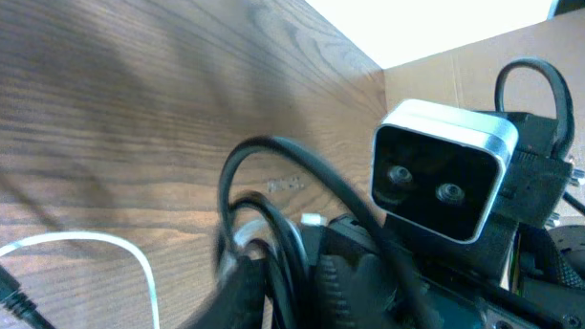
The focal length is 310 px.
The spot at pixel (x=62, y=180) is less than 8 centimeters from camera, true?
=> no
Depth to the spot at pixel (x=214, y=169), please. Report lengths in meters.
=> Maybe 0.314 meters.
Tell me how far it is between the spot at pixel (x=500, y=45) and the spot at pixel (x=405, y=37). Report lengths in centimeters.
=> About 21.5 centimeters apart.
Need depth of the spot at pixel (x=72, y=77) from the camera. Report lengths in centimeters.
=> Maybe 21.3 centimeters.
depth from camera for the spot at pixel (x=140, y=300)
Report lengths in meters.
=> The depth is 0.237 meters.
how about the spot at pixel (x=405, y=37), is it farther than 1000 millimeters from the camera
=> no
